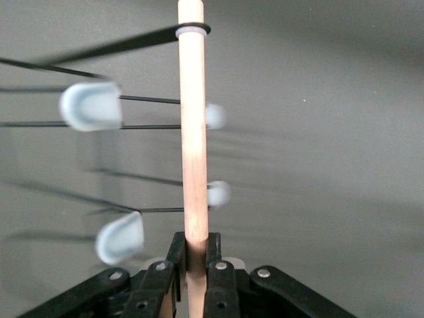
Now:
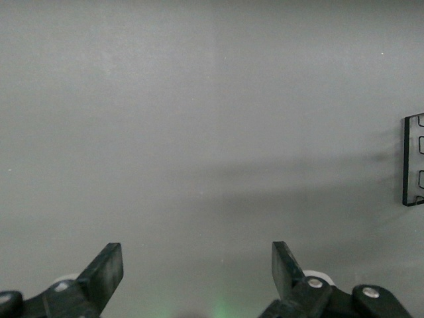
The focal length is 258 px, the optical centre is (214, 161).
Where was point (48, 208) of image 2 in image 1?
out of view
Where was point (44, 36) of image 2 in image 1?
out of view
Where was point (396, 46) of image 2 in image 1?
[322, 94]
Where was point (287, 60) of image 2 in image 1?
hidden
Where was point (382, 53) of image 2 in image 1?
[304, 99]
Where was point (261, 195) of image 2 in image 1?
hidden
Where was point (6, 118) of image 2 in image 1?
out of view
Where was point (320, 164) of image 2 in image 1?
[210, 211]
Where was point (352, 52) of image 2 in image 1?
[267, 89]
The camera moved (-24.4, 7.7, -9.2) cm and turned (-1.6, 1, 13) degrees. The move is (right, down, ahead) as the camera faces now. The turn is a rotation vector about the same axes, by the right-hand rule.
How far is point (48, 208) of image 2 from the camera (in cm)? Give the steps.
Match in image 1: out of view, so can't triangulate
Estimated depth ≈ 55.1 cm
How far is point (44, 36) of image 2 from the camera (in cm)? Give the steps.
Match in image 1: out of view, so can't triangulate
Estimated depth ≈ 47.9 cm
